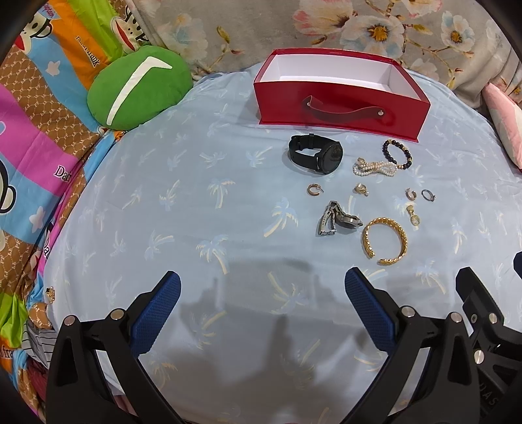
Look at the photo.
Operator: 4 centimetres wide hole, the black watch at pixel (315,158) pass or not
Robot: No
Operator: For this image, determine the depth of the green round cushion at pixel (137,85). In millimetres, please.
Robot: 435
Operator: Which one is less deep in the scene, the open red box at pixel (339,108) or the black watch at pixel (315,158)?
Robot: black watch
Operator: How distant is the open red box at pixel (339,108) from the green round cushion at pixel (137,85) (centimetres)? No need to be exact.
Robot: 57
